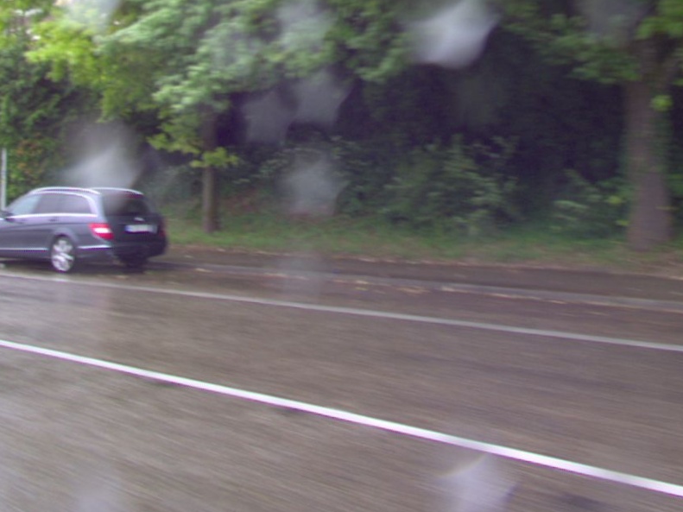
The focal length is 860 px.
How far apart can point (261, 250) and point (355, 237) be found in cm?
210

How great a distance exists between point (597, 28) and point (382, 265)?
552cm

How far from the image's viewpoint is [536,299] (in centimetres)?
1178

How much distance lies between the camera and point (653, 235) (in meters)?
14.3

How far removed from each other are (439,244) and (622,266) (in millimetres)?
4075

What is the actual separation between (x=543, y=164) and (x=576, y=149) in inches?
58.9

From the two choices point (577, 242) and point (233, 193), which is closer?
point (577, 242)

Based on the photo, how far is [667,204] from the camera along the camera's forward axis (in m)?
14.2

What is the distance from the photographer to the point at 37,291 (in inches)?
475

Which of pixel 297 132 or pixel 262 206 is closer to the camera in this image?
pixel 262 206

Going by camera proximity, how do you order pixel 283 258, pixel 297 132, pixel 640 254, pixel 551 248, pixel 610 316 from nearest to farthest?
pixel 610 316 → pixel 640 254 → pixel 551 248 → pixel 283 258 → pixel 297 132

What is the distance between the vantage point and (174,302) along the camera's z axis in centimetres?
1065

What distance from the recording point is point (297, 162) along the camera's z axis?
22.8 m

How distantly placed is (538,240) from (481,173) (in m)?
1.72

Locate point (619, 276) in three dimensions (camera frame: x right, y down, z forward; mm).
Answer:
(4191, 287, 13311)

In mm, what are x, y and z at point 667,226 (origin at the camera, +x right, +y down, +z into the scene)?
(5266, -481, 14226)

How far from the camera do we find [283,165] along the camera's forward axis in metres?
23.2

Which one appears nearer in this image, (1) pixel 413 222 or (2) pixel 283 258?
(2) pixel 283 258

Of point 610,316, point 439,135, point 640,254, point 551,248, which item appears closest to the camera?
point 610,316

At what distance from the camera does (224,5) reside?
1450 centimetres

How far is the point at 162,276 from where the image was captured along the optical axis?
14414 mm

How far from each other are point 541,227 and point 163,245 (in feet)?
22.9

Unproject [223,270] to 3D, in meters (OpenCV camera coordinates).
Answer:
(-2.11, 0.24, 15.41)
